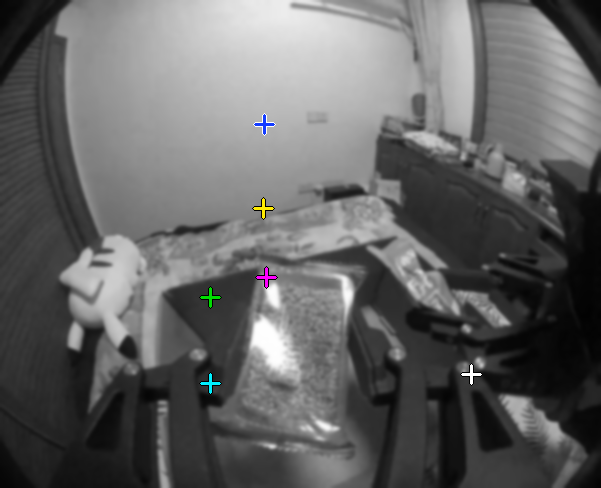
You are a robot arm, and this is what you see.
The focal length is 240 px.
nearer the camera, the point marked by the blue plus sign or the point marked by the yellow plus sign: The point marked by the blue plus sign.
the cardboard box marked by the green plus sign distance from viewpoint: 24.6 cm.
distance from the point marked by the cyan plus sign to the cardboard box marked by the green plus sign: 19.5 cm.
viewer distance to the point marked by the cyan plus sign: 6.5 cm.
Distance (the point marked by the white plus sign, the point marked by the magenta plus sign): 10.9 cm.
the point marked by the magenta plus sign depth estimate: 12.6 cm.
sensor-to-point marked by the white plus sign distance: 5.8 cm.
